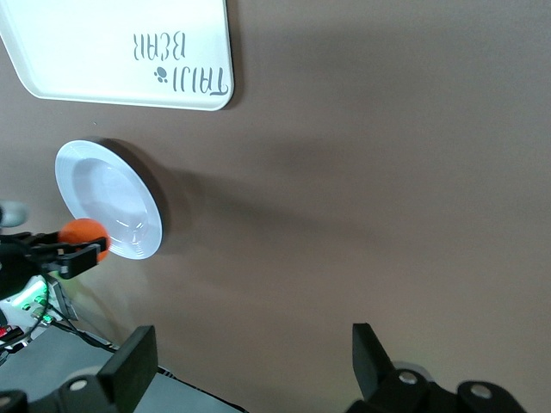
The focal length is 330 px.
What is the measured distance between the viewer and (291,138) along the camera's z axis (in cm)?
38.6

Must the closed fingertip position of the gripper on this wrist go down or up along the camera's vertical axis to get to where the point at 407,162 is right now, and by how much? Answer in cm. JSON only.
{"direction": "up", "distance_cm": 10.7}

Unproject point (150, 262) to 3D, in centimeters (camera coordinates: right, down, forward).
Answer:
(-24.3, 10.5, 63.5)

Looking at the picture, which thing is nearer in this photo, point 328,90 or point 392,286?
point 328,90

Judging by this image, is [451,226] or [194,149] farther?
[194,149]

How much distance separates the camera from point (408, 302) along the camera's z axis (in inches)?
16.99

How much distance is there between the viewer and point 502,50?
0.269 m

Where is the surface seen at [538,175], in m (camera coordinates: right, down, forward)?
(0.238, -0.030, 0.301)

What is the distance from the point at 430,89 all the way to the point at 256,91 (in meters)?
0.179

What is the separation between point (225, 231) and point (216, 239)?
2.9 cm

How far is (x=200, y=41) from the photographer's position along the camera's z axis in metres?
0.370

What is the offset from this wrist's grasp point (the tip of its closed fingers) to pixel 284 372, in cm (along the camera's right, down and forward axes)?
(2.4, 25.3, 46.6)

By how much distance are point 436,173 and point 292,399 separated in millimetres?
554

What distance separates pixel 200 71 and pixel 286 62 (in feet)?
0.357

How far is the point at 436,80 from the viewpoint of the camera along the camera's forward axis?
0.298 meters

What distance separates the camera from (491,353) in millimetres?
417

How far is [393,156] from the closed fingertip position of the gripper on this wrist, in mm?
253

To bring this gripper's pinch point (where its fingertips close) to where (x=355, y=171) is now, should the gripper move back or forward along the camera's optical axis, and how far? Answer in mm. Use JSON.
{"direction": "forward", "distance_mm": 209}

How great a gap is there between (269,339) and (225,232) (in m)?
0.228

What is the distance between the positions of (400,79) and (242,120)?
0.598ft

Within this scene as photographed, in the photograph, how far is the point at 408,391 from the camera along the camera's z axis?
9.8 cm

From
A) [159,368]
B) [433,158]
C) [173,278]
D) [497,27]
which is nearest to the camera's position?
[497,27]

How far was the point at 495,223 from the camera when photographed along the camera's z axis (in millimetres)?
338

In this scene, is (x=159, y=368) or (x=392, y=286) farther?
(x=159, y=368)

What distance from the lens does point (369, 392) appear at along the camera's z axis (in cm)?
12.2

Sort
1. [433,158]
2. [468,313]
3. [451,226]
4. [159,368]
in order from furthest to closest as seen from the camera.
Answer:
[159,368] → [468,313] → [451,226] → [433,158]

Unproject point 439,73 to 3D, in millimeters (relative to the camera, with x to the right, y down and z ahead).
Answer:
(144, -120, 295)
